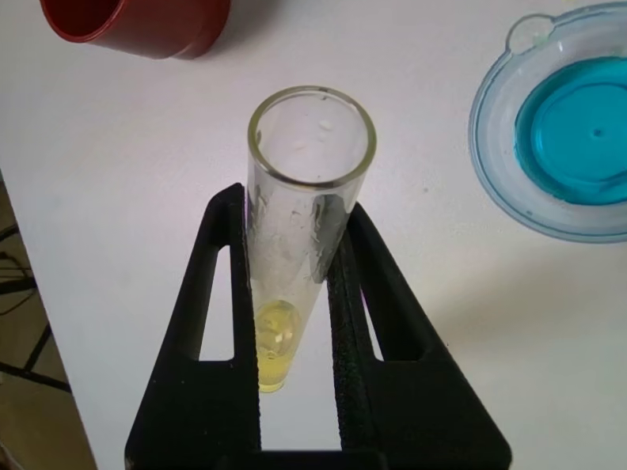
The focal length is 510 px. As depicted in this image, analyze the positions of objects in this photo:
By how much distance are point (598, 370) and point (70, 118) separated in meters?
0.399

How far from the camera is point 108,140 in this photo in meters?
0.385

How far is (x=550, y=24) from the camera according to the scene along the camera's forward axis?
217 millimetres

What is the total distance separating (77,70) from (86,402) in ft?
0.934

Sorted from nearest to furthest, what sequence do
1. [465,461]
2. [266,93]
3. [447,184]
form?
[465,461]
[447,184]
[266,93]

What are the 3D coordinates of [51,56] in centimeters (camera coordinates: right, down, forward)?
(-22.6, -15.4, 40.8)

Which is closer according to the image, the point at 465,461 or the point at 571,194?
the point at 465,461

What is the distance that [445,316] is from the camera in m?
0.280

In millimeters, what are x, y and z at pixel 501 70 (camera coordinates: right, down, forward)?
(76, -68, 222)

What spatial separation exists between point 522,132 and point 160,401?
0.749 feet

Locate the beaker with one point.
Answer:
(609, 119)

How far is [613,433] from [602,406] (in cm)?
1.2

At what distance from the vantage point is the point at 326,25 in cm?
29.6

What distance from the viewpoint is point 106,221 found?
1.292ft

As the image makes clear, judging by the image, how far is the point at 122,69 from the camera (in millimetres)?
371

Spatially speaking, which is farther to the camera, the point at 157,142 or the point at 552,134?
the point at 157,142

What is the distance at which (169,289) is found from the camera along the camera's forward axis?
36.9 cm

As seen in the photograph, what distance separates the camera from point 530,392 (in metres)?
0.265
